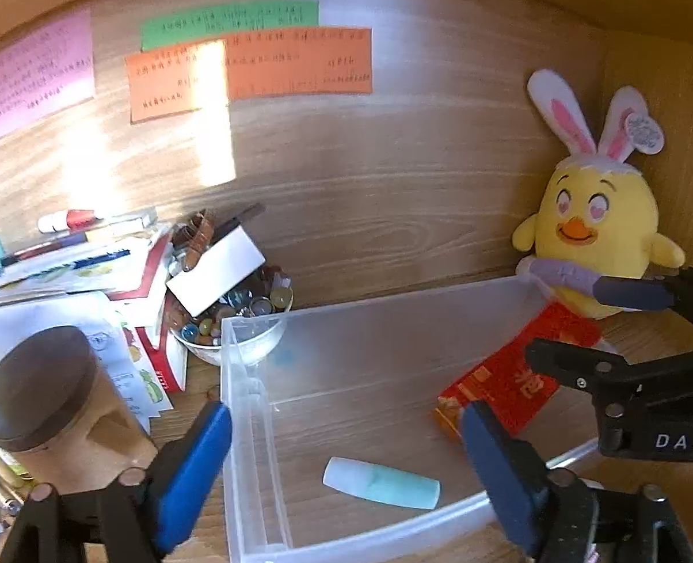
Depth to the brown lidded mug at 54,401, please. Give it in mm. About 120 mm from the camera.
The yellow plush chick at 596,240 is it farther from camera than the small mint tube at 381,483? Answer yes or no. Yes
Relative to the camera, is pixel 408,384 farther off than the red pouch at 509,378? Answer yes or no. Yes
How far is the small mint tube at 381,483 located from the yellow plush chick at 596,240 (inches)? Just about 11.5 in.
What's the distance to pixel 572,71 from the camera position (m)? Maybe 0.307 m.
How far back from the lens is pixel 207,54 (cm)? I'd estimate 22.8 cm.
